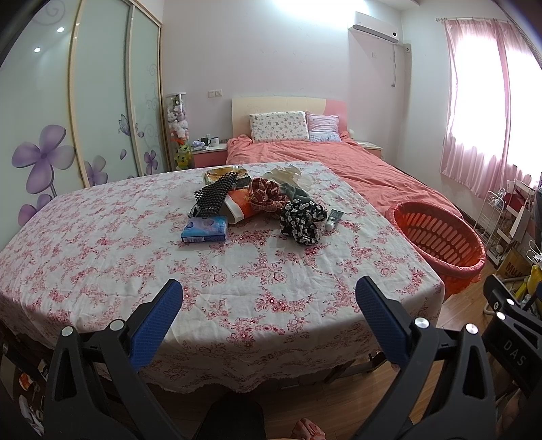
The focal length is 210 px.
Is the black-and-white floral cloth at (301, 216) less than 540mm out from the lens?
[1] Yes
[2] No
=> 1
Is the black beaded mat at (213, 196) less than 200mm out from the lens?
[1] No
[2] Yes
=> 1
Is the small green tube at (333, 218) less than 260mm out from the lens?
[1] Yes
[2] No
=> 2
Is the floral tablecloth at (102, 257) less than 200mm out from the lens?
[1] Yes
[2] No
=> 2
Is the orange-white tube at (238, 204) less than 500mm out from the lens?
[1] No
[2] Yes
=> 2
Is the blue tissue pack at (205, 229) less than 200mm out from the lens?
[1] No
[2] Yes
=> 1
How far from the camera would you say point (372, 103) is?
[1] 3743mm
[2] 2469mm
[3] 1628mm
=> 2
